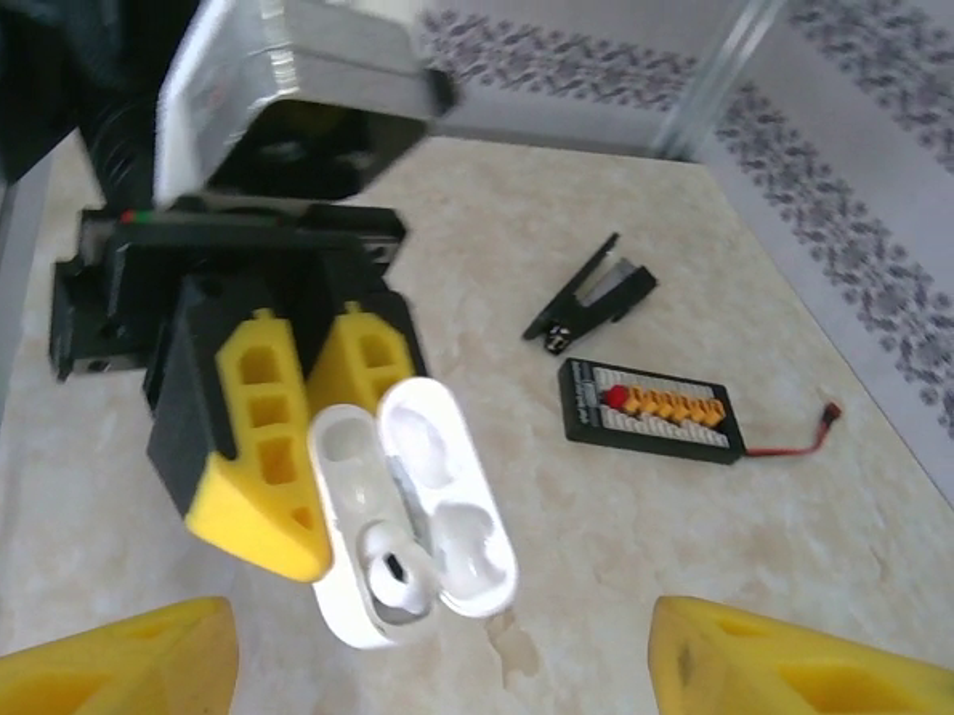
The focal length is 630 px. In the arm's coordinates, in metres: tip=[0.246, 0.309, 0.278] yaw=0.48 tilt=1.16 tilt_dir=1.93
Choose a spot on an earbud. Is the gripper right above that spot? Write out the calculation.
Earbud: at (395, 579)
Where the gripper would land: below the picture
Offset right in the picture ≈ 0.000 m
Offset up in the picture ≈ 0.026 m
Picture right, in the arm's axes = (cos(yaw), sin(yaw)) = (cos(0.48), sin(0.48)) = (0.887, 0.462)
Picture up, in the arm's axes = (-sin(yaw), cos(yaw)) = (-0.462, 0.887)
Move = offset right · picture right + offset up · picture up = 0.000 · (0.887, 0.462) + 0.026 · (-0.462, 0.887) = (-0.012, 0.023) m
Target = tip + move = (0.246, 0.309) + (-0.012, 0.023) = (0.234, 0.332) m
Distance to move = √((-0.012)² + 0.023²) = 0.026 m
Lined up (within 0.02 m)? 0.026 ≥ 0.02, so no
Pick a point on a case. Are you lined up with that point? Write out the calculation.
Case: at (348, 483)
Where the gripper would land: below the picture
Offset right in the picture ≈ -0.013 m
Offset up in the picture ≈ 0.049 m
Picture right, in the arm's axes = (cos(yaw), sin(yaw)) = (cos(0.48), sin(0.48)) = (0.887, 0.462)
Picture up, in the arm's axes = (-sin(yaw), cos(yaw)) = (-0.462, 0.887)
Move = offset right · picture right + offset up · picture up = -0.013 · (0.887, 0.462) + 0.049 · (-0.462, 0.887) = (-0.034, 0.037) m
Target = tip + move = (0.246, 0.309) + (-0.034, 0.037) = (0.212, 0.346) m
Distance to move = √((-0.034)² + 0.037²) = 0.050 m
Lined up (within 0.02 m)? 0.050 ≥ 0.02, so no
